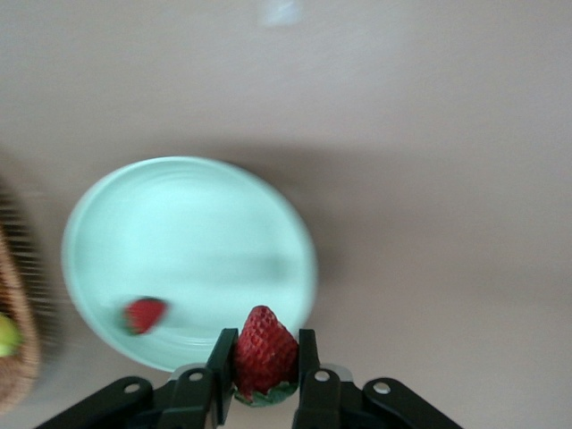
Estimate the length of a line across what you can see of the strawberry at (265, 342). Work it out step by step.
Actual size ≈ 3.9 cm
Opposite edges: (265, 307), (265, 405)
Size in the image = 405 - 307 = 98 px
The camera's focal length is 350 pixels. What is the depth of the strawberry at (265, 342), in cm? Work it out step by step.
Distance from the camera = focal length × actual size / size in the image = 350 × 3.9 / 98 = 13.9 cm
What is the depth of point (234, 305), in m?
0.313
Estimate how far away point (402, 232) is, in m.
0.295
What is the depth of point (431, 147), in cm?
27.1
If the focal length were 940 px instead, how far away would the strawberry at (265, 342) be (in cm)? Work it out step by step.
Distance from the camera = focal length × actual size / size in the image = 940 × 3.9 / 98 = 37.4 cm
